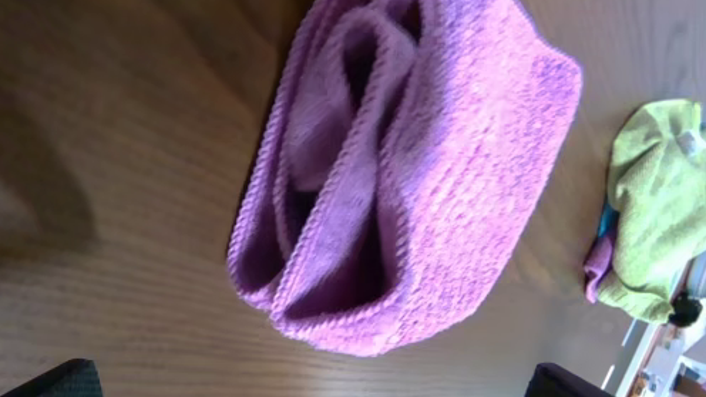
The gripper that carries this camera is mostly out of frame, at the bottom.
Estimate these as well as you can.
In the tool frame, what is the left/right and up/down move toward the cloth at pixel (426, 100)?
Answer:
right by 3.2 centimeters, up by 4.8 centimeters
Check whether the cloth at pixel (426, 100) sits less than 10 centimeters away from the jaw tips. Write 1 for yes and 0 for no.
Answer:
1
